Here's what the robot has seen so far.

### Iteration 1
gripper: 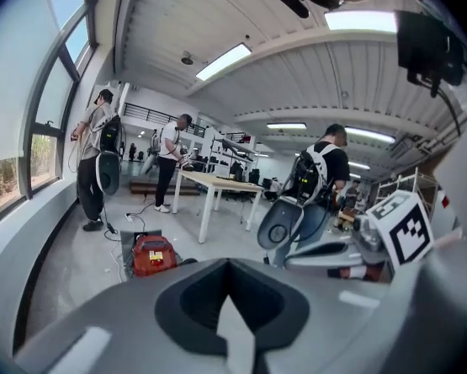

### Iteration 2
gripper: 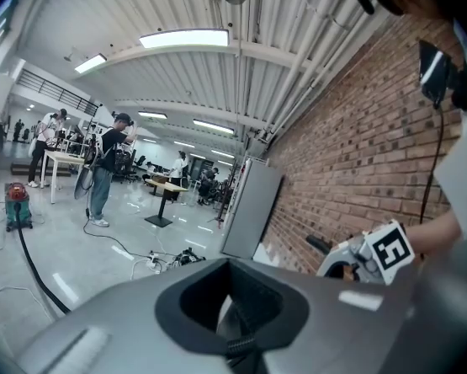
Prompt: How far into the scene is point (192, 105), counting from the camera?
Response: 3.01 meters

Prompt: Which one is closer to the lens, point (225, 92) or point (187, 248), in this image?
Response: point (187, 248)

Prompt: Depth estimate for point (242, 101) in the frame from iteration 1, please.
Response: 3.09 meters

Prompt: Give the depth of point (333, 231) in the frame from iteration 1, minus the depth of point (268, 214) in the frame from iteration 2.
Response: 1.12 meters

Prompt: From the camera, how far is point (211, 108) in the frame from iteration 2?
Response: 3.02 meters

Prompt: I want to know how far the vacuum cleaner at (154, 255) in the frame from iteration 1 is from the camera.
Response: 0.48 meters

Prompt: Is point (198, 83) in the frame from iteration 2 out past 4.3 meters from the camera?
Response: no

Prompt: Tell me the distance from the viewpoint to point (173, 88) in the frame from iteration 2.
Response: 2.42 meters

